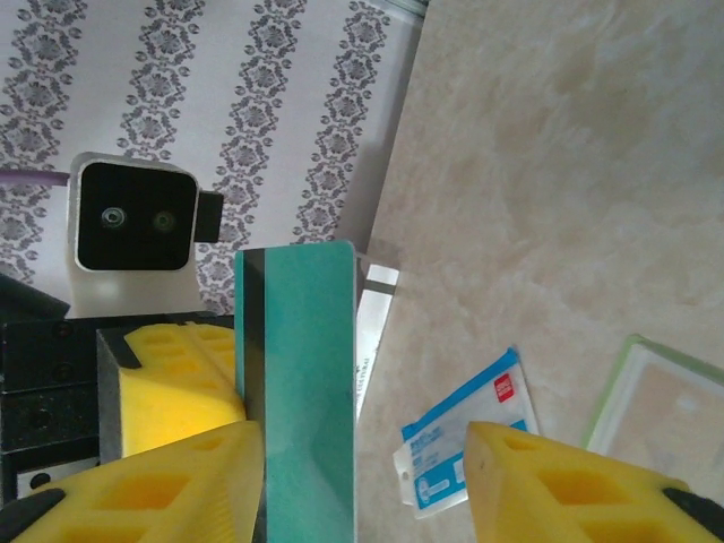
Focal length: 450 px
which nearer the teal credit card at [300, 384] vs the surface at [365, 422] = the teal credit card at [300, 384]
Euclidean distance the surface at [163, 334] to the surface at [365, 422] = 437 mm
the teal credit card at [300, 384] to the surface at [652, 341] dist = 223 mm
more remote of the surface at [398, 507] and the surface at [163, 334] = the surface at [398, 507]
